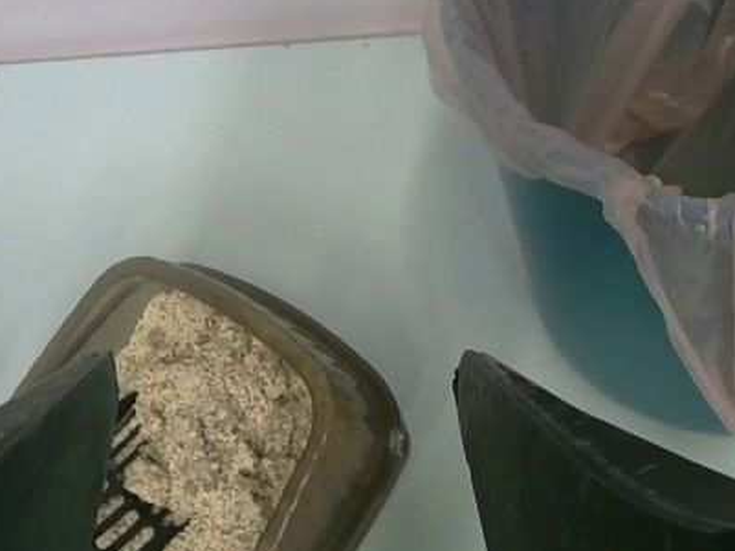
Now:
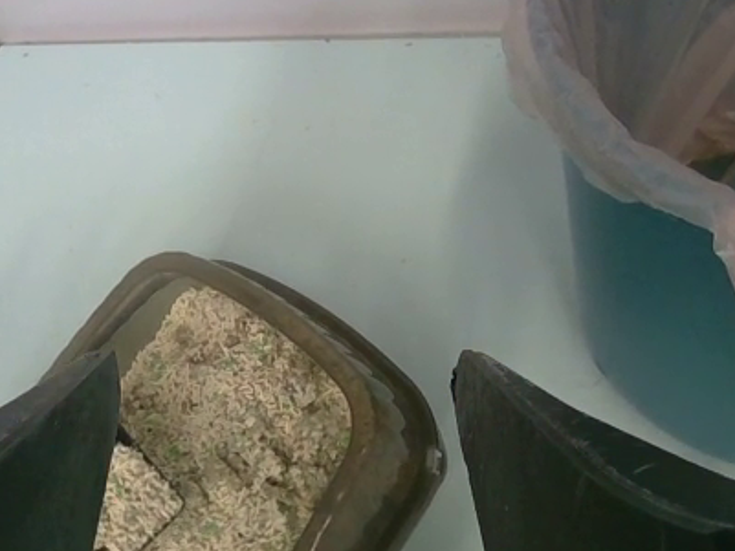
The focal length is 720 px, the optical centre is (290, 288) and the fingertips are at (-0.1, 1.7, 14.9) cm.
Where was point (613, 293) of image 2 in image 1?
[548, 270]
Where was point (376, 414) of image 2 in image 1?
[339, 402]
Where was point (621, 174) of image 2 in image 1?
[523, 153]
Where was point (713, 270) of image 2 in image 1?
[613, 237]
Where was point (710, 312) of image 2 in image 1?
[627, 279]
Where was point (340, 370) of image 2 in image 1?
[305, 362]
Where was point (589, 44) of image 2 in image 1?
[508, 35]
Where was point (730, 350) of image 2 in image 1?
[651, 316]
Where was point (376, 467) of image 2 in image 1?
[344, 454]
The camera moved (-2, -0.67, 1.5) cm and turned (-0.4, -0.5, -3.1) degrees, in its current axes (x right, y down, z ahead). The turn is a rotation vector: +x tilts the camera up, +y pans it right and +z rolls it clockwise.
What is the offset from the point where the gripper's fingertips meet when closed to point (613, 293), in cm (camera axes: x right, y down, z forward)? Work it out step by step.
In image 1: (548, 270)
Lens distortion: small
With the camera's turn undone = (548, 270) rotated by (0.4, 0.5, 3.1) degrees = (556, 279)
Parallax in x = 556 - 613 = -57 px
Pixels from centre = 556 - 290 = 266 px
Depth = (focal length * move right - pixels from centre * move ahead) / parallax = (720 * (-2) - 266 * 1.5) / (-57) = (-1440 - 399) / (-57) = -1839 / (-57) = 32.3 cm
Right of the camera = (x - centre x) * depth / focal length = (613 - 290) * 32.3 / 720 = 14.5 cm
Down from the camera = (y - centre y) * depth / focal length = (293 - 288) * 32.3 / 720 = 0.2 cm
From the fingertips = (right, down, depth) - fingertips = (14.5, 0.2, 32.3) - (-0.1, 1.7, 14.9) = (14.6, -1.5, 17.4) cm
Between the fingers? no
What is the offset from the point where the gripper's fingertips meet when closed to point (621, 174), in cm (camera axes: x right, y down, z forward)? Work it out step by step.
In image 1: (523, 153)
Lens distortion: small
With the camera's turn undone = (523, 153) rotated by (0.4, 0.5, 3.1) degrees = (537, 160)
Parallax in x = 537 - 621 = -84 px
Pixels from centre = 537 - 290 = 247 px
Depth = (focal length * move right - pixels from centre * move ahead) / parallax = (720 * (-2) - 247 * 1.5) / (-84) = (-1440 - 370.5) / (-84) = -1810.5 / (-84) = 21.6 cm
Right of the camera = (x - centre x) * depth / focal length = (621 - 290) * 21.6 / 720 = 9.9 cm
Down from the camera = (y - centre y) * depth / focal length = (174 - 288) * 21.6 / 720 = -3.4 cm
From the fingertips = (right, down, depth) - fingertips = (9.9, -3.4, 21.6) - (-0.1, 1.7, 14.9) = (10.0, -5.1, 6.7) cm
Between the fingers? no
